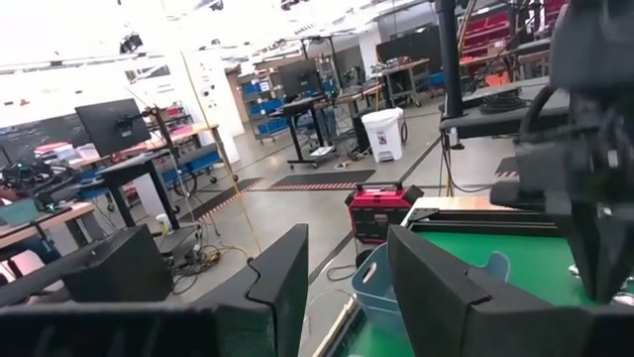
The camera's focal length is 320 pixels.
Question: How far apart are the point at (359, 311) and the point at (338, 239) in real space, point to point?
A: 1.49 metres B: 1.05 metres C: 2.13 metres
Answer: C

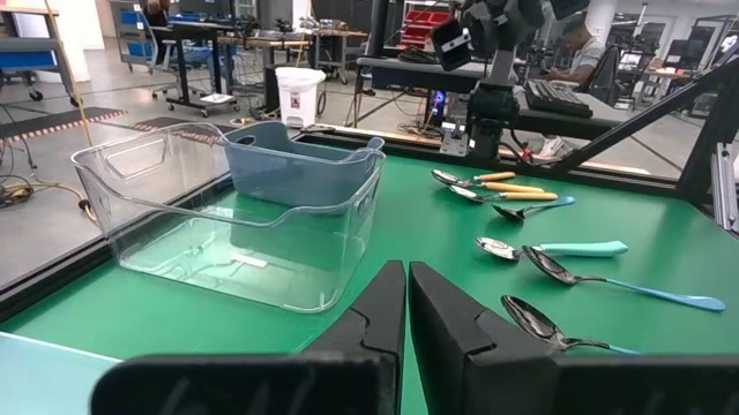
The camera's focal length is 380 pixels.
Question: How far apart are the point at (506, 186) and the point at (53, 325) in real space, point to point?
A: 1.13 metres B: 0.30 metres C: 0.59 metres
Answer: C

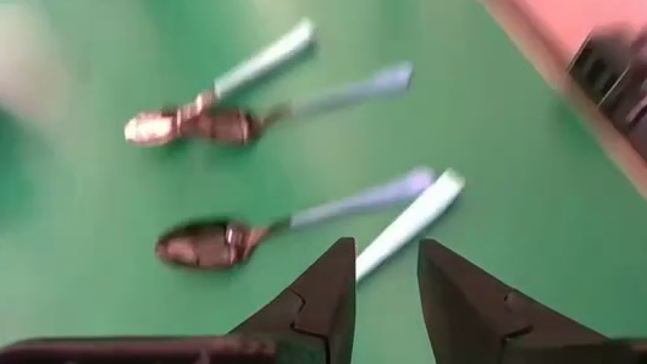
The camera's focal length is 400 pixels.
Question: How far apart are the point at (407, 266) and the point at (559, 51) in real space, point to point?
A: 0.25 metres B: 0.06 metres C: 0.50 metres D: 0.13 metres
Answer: A

